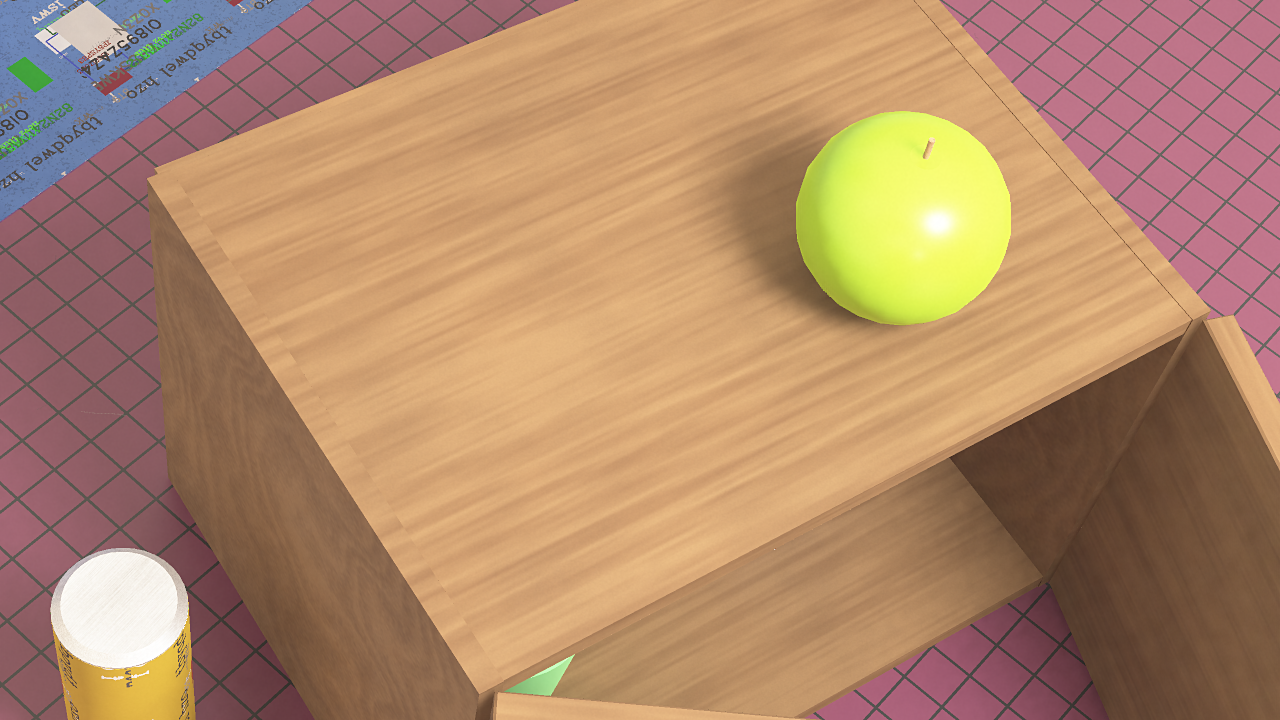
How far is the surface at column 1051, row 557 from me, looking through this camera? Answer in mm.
1109 mm

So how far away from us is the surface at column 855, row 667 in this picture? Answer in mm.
1082 mm

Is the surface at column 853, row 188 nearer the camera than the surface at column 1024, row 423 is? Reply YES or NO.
YES

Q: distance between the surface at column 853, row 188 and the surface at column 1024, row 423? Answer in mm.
252 mm

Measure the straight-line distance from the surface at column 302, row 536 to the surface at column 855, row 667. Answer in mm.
289 mm

